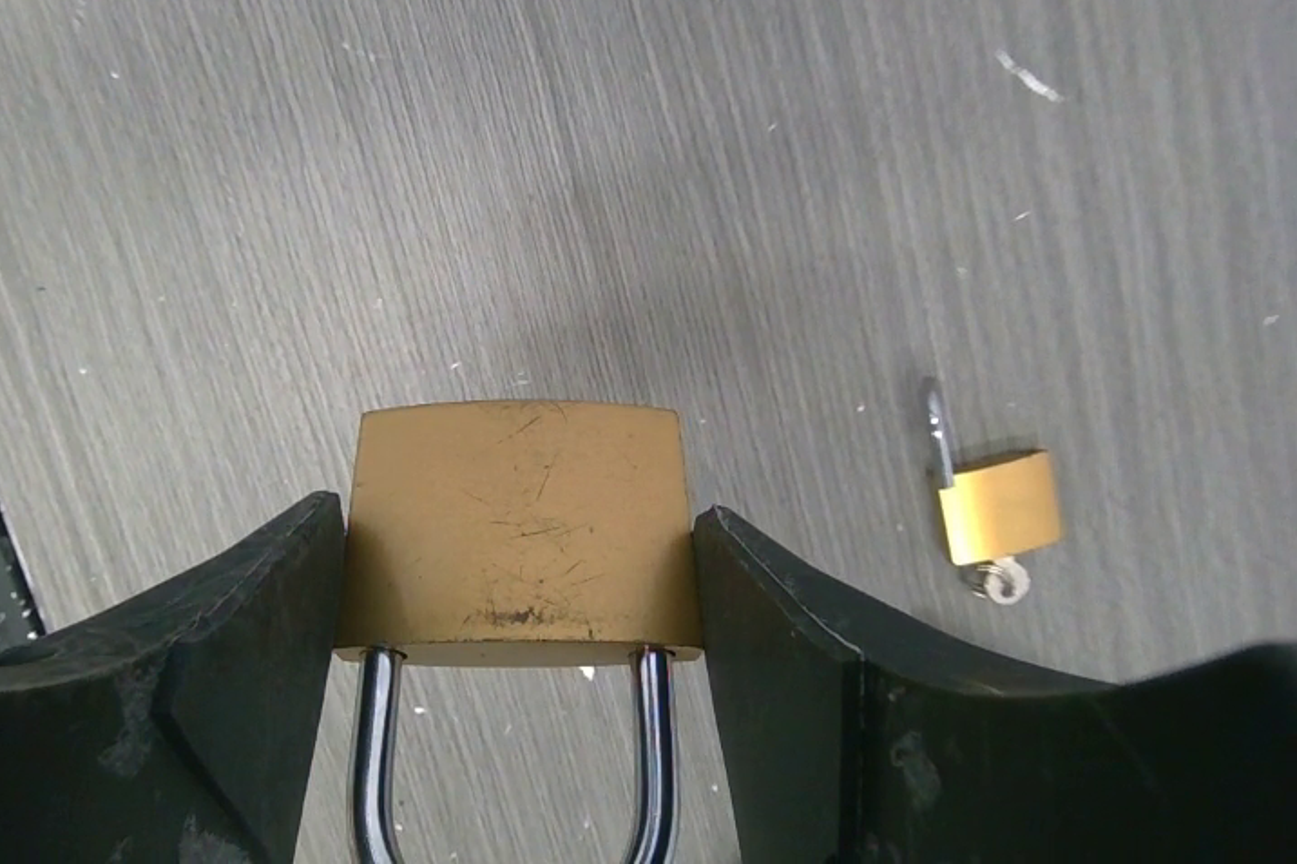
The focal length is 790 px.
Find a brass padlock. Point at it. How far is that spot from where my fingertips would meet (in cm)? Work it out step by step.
Where the fingertips would meet: pixel (520, 520), depth ≈ 14.9 cm
Brass padlock: pixel (999, 502), depth ≈ 25.4 cm
Forward = object depth - fingertip depth = 25.4 - 14.9 = 10.5 cm
Right of the fingertips ≈ 15.4 cm
Down from the fingertips ≈ 0.6 cm
Total distance = sqrt(forward^2 + right^2 + down^2) = sqrt(10.5^2 + 15.4^2 + 0.6^2) = 18.6 cm
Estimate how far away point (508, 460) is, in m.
0.149
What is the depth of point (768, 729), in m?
0.101
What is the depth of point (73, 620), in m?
0.288
